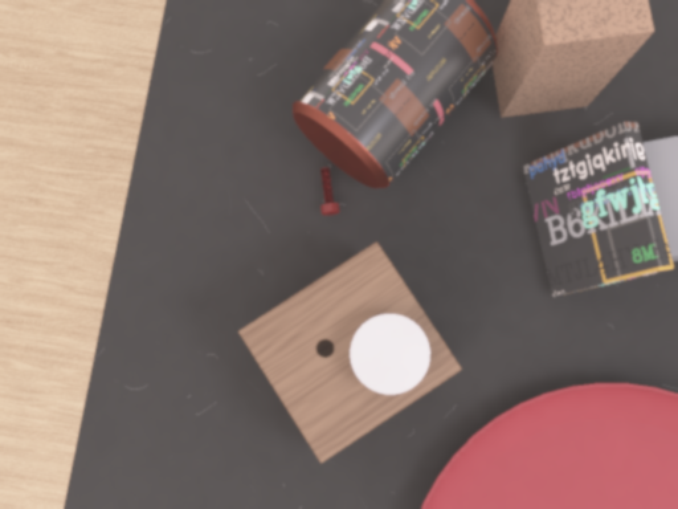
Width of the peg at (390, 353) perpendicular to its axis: 41 millimetres
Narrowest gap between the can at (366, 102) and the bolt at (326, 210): 4 millimetres
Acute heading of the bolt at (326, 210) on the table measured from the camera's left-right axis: 82 deg
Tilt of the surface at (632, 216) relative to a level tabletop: 56 deg
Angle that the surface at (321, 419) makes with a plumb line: 90 deg
